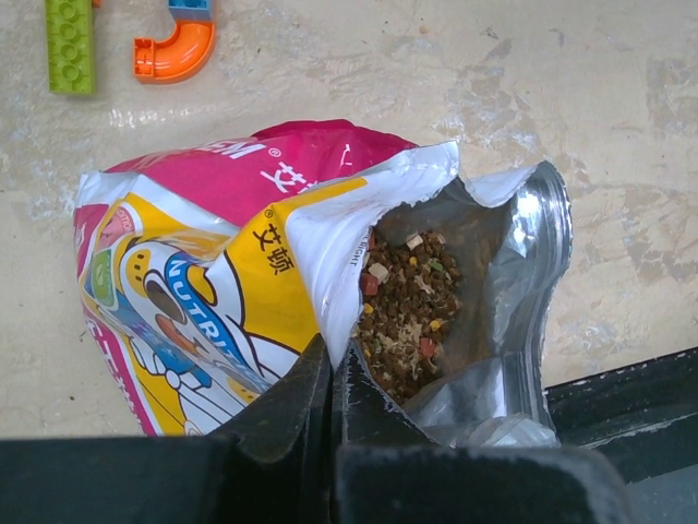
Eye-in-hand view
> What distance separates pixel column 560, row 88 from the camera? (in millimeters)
452 mm
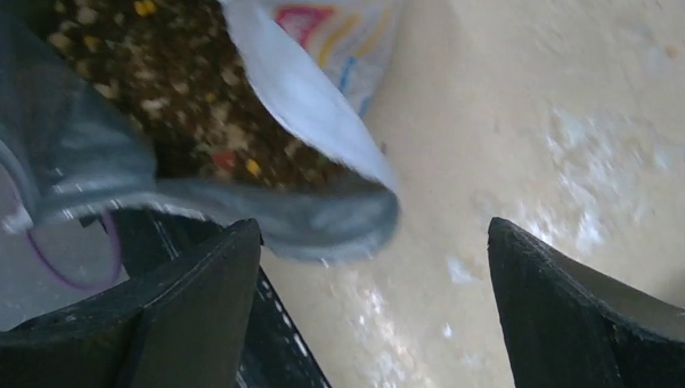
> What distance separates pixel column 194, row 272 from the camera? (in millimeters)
102 mm
